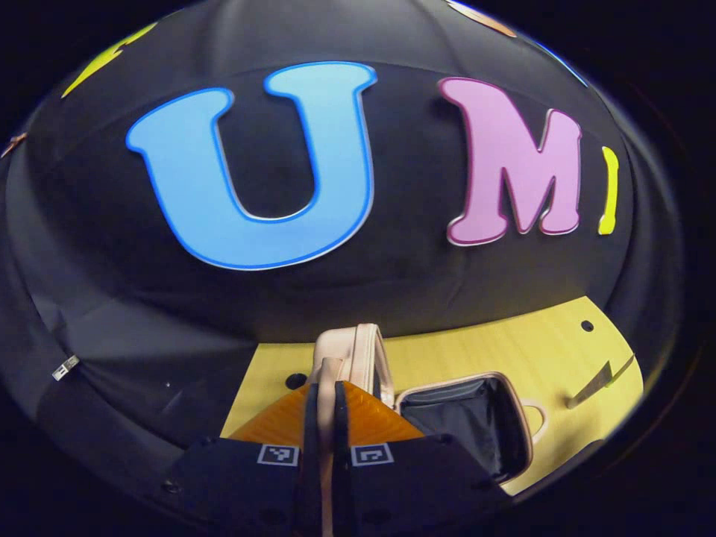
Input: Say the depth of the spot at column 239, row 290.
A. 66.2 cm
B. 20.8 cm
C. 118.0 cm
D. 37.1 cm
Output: D
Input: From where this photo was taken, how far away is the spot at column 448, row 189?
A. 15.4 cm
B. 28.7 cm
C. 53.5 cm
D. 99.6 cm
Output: B
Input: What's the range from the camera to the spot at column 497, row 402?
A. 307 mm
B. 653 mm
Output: A
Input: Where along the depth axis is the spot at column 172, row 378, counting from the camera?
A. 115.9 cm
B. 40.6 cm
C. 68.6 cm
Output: B
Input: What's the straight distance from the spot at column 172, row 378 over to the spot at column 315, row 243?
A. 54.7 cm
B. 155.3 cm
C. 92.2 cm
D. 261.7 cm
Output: A
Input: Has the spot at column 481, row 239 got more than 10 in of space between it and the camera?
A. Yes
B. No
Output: A
